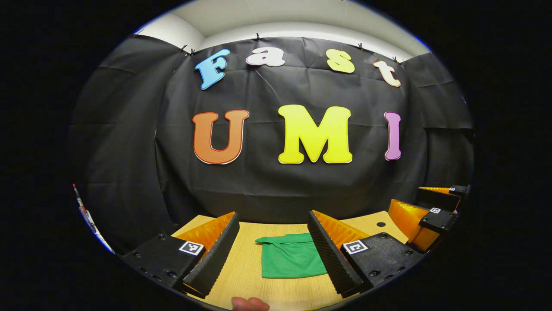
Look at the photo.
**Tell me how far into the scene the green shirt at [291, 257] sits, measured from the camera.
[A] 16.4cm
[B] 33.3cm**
B

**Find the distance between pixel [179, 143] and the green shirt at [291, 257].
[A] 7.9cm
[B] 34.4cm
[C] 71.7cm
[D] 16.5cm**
C

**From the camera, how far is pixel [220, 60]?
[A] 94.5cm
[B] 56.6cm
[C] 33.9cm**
B

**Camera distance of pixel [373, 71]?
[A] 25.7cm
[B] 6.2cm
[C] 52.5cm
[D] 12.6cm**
C

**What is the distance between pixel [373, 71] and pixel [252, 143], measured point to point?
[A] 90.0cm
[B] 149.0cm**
A

